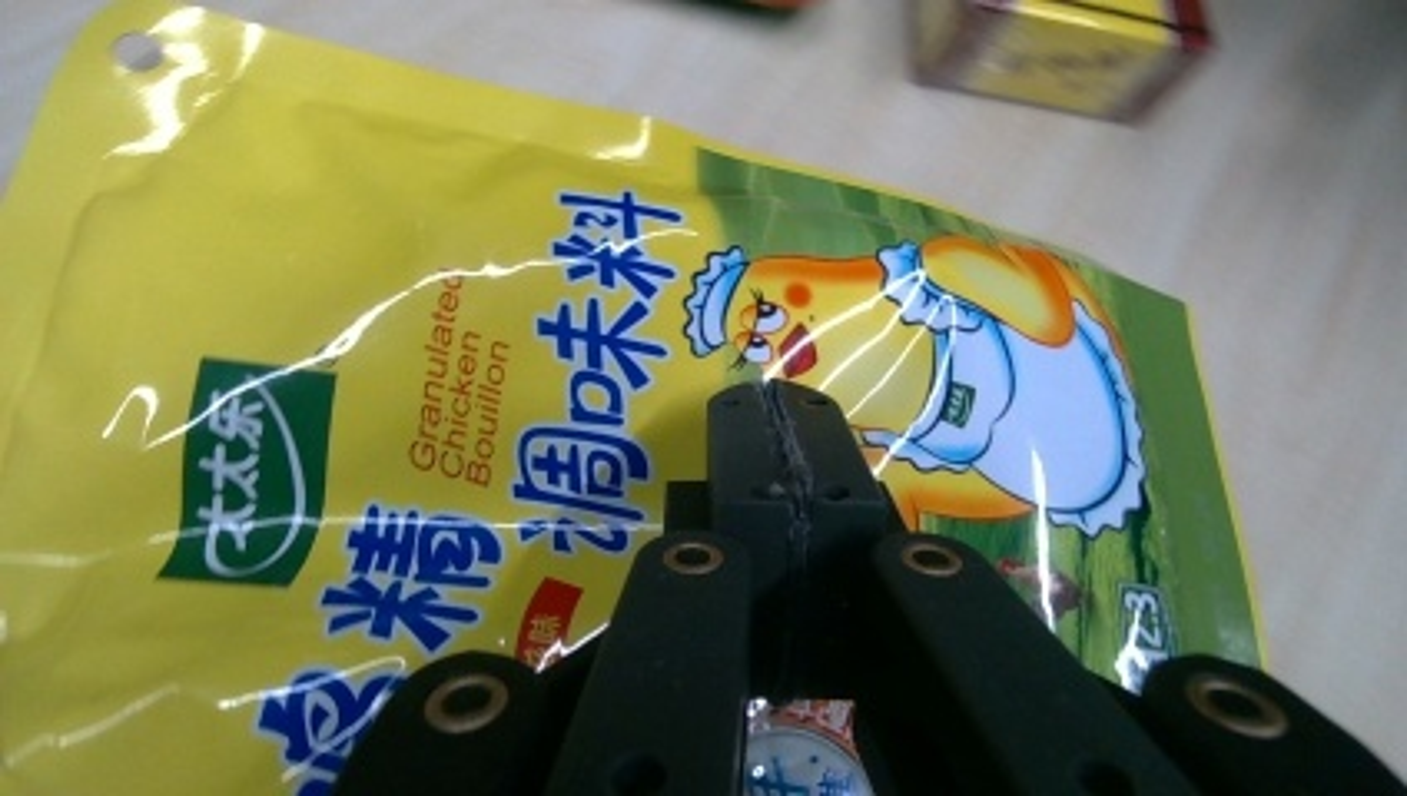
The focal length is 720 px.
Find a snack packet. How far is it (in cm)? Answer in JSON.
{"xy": [396, 290], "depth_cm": 9.5}
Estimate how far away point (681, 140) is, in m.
0.121
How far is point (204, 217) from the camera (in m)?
0.097
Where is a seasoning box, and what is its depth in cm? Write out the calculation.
Pixel: (1093, 58)
Edge pixels: (917, 61), (1196, 61)
Span in the image = 1196 - 917 = 279 px
True span ≈ 5.9 cm
Distance from the camera = focal length * true span / span in the image = 720 * 5.9 / 279 = 15.2 cm
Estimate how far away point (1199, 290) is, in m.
0.156
